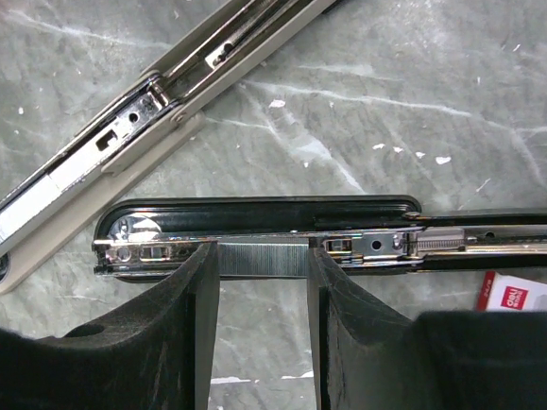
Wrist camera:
From the camera, how far is the surface at (x=278, y=19) (inches)?

6.8

which of the surface at (x=168, y=8) and the surface at (x=366, y=298) does the camera see from farther away

surface at (x=168, y=8)

Out of the surface at (x=540, y=102) and the surface at (x=37, y=293), which one is the farther away?

surface at (x=37, y=293)

Is the surface at (x=230, y=75) at less than 3 in from the camera? (yes/no)

no

